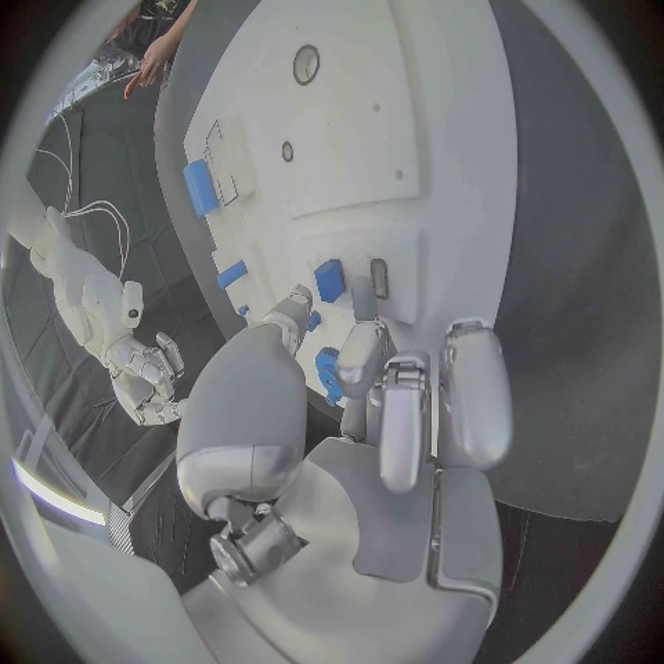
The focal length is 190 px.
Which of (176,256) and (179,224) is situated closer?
(179,224)

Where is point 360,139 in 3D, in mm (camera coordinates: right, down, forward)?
(13, -81, 78)

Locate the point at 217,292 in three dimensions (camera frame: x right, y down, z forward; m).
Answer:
(-0.293, -0.086, 0.418)

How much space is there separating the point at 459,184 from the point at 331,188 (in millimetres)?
73

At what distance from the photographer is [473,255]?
8.0 cm

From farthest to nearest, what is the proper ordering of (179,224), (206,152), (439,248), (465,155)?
(179,224)
(206,152)
(439,248)
(465,155)

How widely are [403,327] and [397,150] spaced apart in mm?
92

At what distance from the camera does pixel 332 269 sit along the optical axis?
125 millimetres

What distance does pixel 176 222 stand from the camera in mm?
402

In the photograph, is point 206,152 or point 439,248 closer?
point 439,248

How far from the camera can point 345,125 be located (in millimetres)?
78

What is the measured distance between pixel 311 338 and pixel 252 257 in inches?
3.98

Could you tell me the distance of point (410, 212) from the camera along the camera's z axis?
9.0 cm

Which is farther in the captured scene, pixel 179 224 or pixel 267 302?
pixel 179 224

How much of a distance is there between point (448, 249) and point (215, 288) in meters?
0.494

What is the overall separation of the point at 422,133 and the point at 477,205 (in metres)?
0.038

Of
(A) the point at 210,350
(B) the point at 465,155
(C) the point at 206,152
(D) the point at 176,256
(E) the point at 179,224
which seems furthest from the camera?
(A) the point at 210,350

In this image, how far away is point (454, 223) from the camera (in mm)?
79

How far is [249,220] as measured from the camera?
7.12 inches

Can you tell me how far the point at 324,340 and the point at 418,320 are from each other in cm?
11.3

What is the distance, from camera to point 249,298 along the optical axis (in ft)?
0.816

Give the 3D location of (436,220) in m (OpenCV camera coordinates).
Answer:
(0.053, -0.048, 0.084)

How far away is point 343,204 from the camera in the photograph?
0.105 metres
